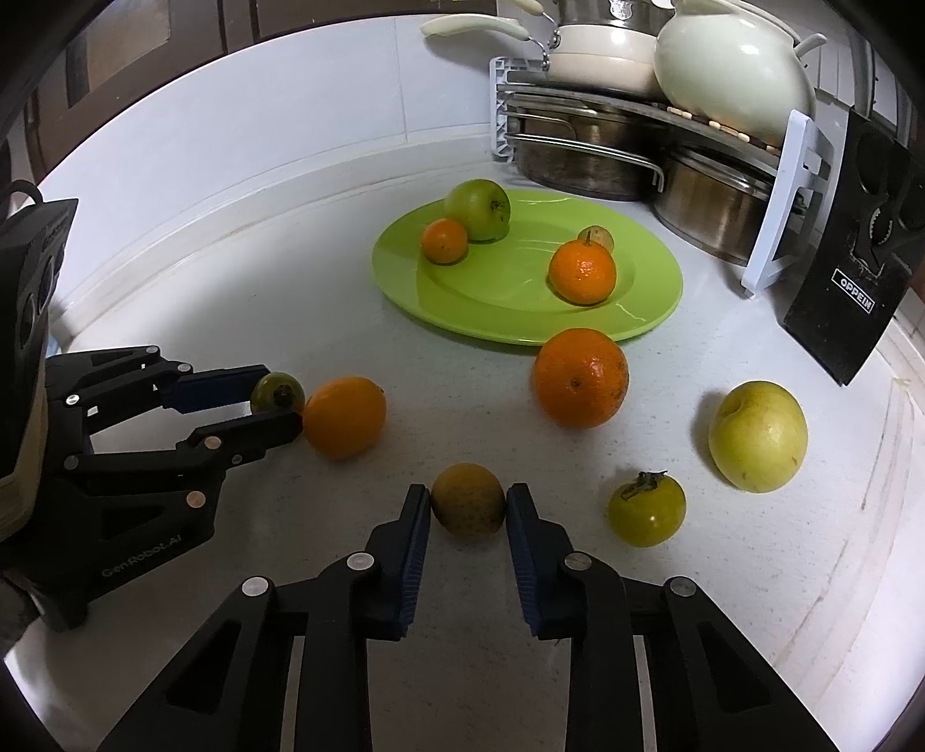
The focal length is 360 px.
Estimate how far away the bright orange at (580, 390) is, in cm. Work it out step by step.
Physical size: about 4.1 cm
Opposite edges: (580, 328), (580, 428)
Size in pixels = 428 - 328 = 100 px
Depth = focal length * physical size / size in pixels = 360 * 4.1 / 100 = 14.8 cm
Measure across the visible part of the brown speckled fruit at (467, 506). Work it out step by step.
Physical size: about 2.6 cm
Opposite edges: (467, 463), (467, 537)
Size in pixels = 537 - 463 = 74 px
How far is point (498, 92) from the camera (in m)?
0.348
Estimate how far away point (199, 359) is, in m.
0.204
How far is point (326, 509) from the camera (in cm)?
13.7
